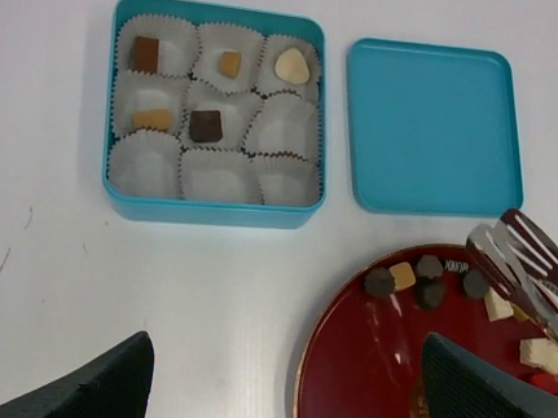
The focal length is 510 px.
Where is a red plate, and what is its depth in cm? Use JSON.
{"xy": [357, 400], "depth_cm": 46.8}
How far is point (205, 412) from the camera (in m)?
0.442
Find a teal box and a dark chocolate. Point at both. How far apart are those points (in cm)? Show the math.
Teal box: pixel (139, 209), depth ≈ 41.9 cm
Dark chocolate: pixel (206, 122), depth ≈ 46.1 cm
Gap across the image ≈ 9.8 cm
Depth gap = 46.1 − 41.9 = 4.2 cm
Straight-line distance = √(gap across the image² + depth gap²) = √(9.8² + 4.2²) = 10.7 cm
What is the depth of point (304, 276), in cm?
47.9
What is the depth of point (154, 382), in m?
0.437
